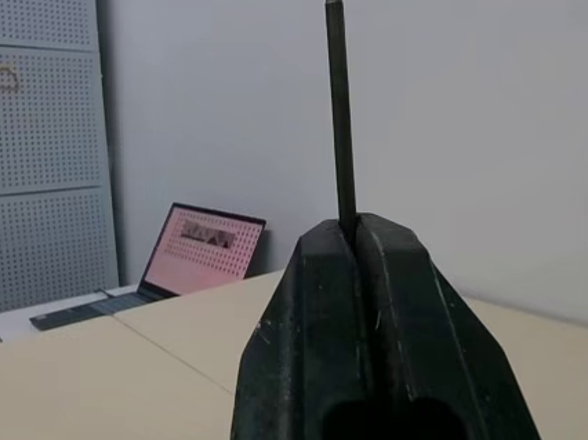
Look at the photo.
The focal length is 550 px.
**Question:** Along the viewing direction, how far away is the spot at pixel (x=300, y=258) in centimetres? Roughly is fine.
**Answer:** Roughly 8 centimetres.

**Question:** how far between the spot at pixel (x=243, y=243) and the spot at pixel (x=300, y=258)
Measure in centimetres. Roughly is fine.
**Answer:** Roughly 100 centimetres.

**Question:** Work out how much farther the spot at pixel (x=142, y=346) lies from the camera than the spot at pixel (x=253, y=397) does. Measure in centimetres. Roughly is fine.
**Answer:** Roughly 56 centimetres.

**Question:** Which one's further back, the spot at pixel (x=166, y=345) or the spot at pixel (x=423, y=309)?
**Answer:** The spot at pixel (x=166, y=345).

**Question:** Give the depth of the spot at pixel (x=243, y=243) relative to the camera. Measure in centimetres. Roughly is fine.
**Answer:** Roughly 107 centimetres.

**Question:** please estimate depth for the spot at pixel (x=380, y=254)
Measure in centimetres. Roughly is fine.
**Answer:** Roughly 8 centimetres.

